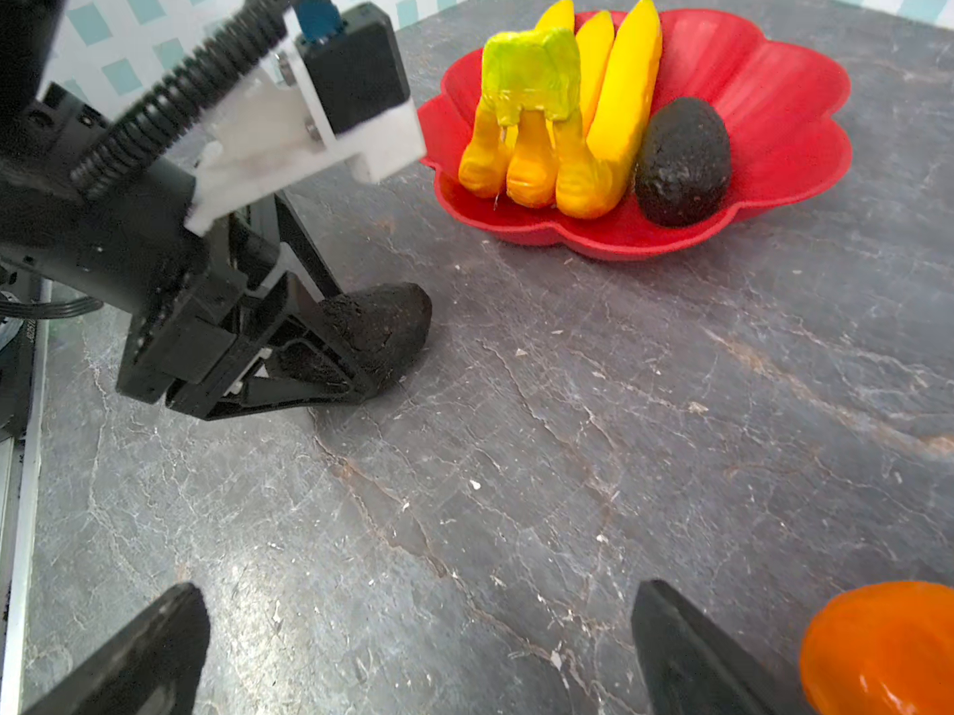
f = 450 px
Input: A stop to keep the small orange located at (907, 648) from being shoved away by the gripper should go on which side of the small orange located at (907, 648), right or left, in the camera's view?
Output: right
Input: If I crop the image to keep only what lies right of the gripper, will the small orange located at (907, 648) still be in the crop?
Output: yes
